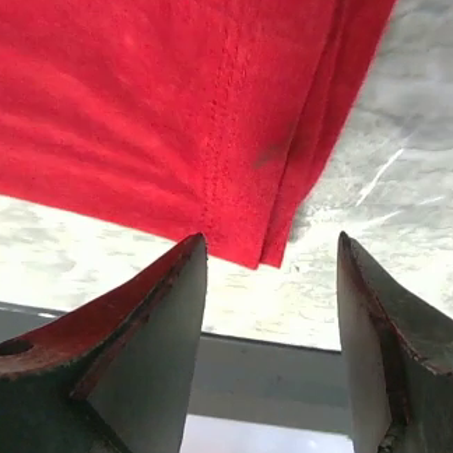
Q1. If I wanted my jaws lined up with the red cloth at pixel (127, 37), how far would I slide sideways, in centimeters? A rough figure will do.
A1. 4 cm to the left.

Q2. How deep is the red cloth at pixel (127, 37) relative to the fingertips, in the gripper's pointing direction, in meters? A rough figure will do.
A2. About 0.04 m.

